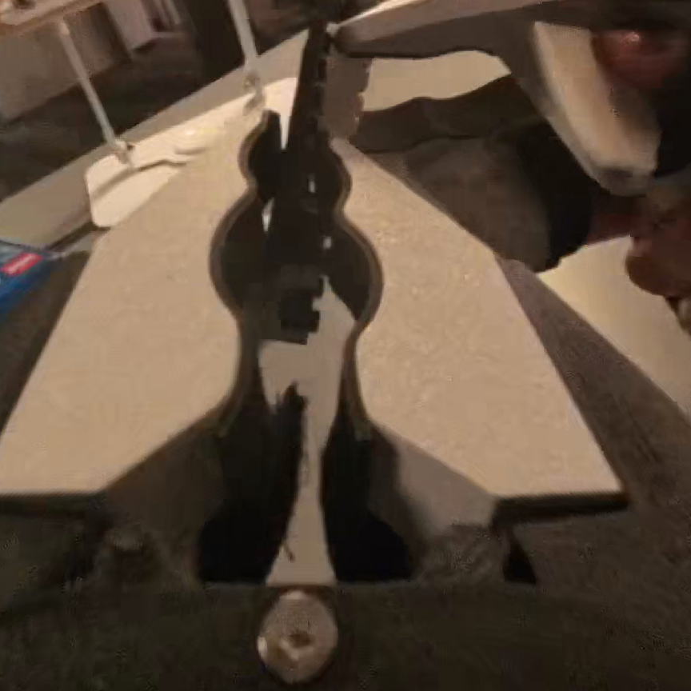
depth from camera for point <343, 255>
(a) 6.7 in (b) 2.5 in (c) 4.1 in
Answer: (c)
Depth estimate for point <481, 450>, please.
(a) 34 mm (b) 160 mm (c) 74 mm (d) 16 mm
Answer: (c)
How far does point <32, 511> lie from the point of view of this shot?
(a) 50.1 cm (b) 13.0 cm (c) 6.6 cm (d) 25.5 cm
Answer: (c)
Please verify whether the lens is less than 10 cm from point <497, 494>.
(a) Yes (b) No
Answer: (a)
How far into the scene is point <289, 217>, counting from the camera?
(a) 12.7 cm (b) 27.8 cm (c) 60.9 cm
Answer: (a)
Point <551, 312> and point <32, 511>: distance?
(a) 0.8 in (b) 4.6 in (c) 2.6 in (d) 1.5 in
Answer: (c)
